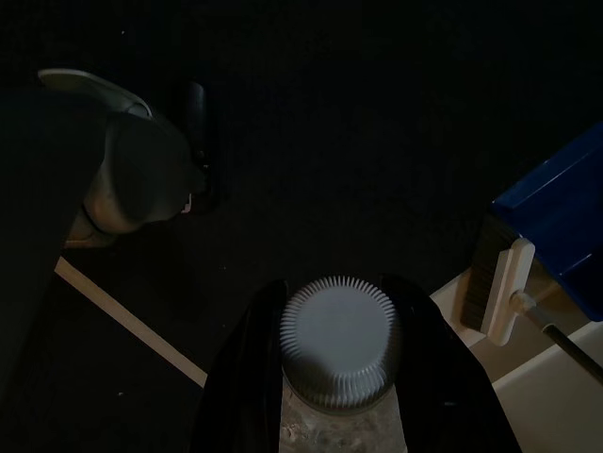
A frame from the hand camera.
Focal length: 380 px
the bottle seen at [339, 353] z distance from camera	81 mm.
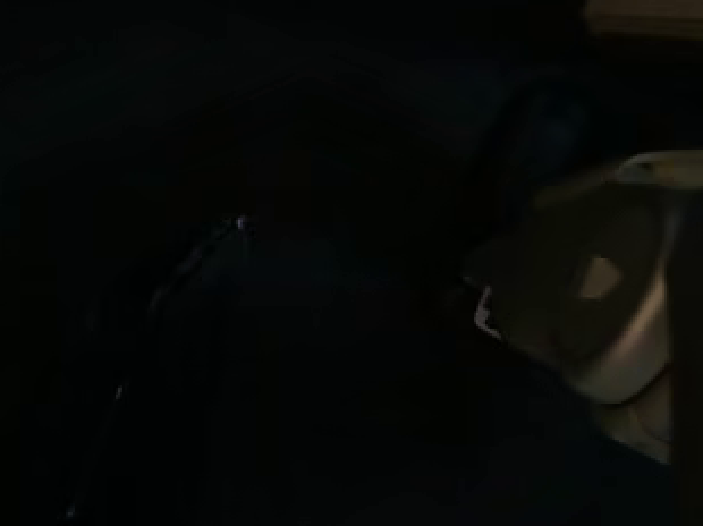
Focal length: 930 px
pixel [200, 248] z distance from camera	96 mm.
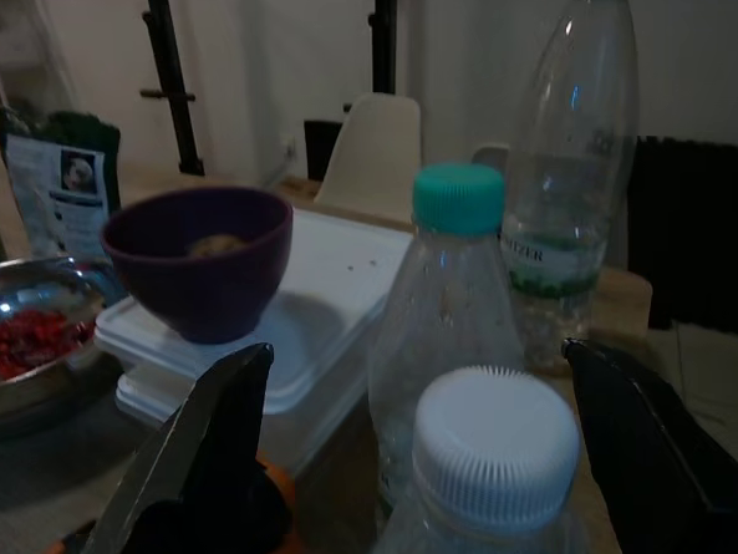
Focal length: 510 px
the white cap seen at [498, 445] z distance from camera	83 mm.
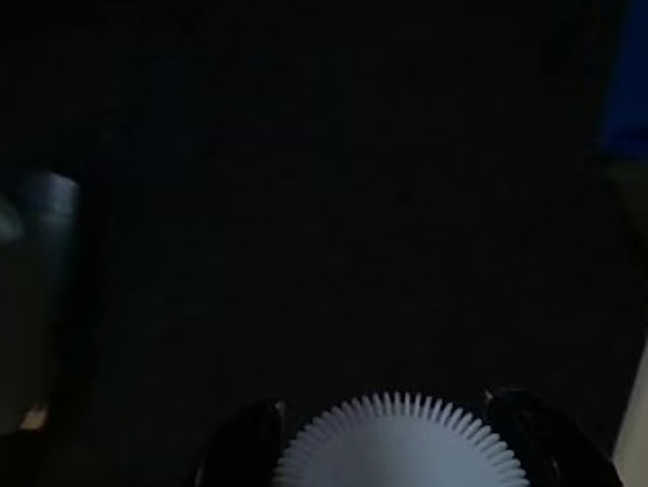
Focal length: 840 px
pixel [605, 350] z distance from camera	649 mm.
